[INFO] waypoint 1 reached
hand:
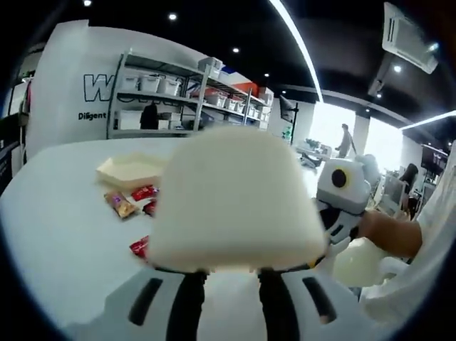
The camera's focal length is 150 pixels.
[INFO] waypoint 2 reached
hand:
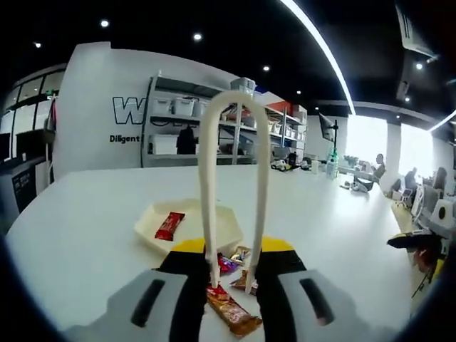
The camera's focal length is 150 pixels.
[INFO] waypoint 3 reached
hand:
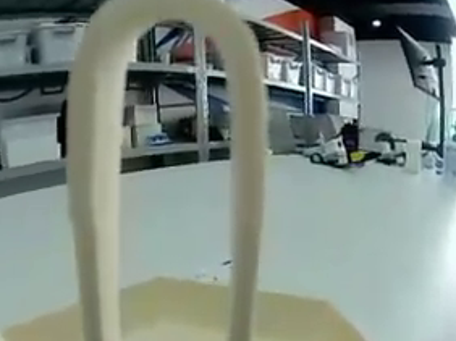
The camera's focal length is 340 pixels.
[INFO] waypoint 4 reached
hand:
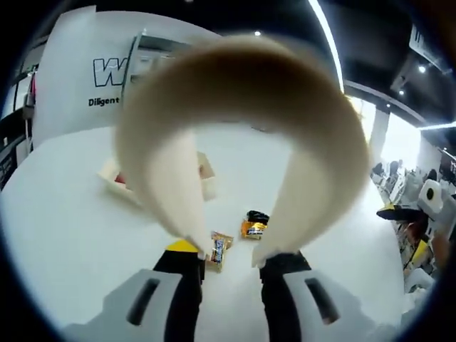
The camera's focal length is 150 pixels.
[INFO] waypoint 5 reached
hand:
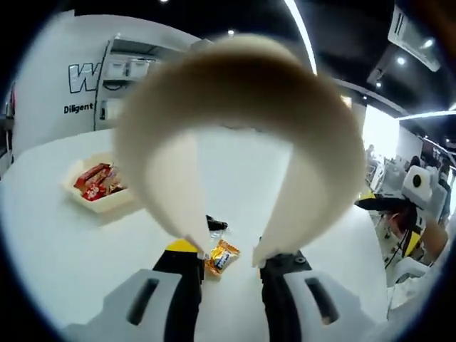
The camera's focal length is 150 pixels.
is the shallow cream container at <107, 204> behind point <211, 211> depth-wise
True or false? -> false
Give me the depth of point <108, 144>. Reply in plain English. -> The estimated depth of point <108, 144> from the camera is 0.39 m.
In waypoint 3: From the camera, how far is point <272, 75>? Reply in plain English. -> Point <272, 75> has a depth from the camera of 2.87 m.
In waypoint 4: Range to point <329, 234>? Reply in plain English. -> The depth of point <329, 234> is 0.20 m.
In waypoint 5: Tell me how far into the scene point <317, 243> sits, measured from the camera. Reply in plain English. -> Relative to the camera, point <317, 243> sits at a depth of 0.18 m.
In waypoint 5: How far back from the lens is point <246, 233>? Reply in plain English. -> The camera is separated from point <246, 233> by 0.19 m.
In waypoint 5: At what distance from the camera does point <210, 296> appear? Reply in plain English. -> The camera's distance to point <210, 296> comes out to 0.10 m.
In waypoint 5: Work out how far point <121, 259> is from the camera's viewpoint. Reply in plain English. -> The depth of point <121, 259> is 0.10 m.
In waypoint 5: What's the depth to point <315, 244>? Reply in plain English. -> Along the camera's viewing axis, point <315, 244> is 0.18 m out.
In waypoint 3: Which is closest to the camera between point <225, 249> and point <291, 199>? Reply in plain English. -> Looking at point <225, 249> and point <291, 199>, what sits nearer the lens is point <225, 249>.
